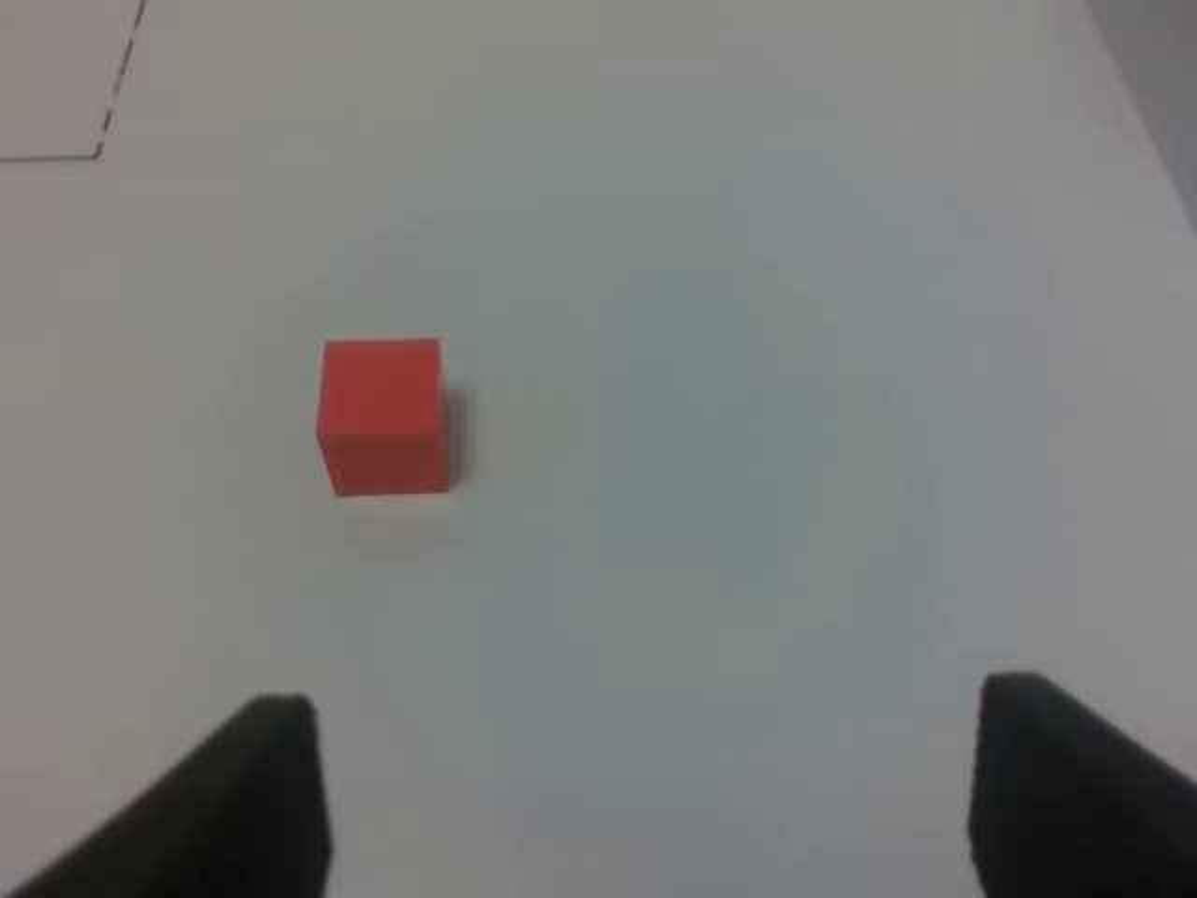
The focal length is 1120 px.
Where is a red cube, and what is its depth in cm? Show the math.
Location: (384, 418)
Edges: (379, 341), (386, 494)
Apparent size = sqrt((386 - 379)^2 + (494 - 341)^2) = 153 px
Actual size: about 5.5 cm
Depth = focal length * actual size / apparent size = 1120 * 5.5 / 153 = 40.3 cm
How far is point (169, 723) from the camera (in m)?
0.355
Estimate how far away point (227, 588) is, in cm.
38.4
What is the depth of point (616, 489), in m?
0.408
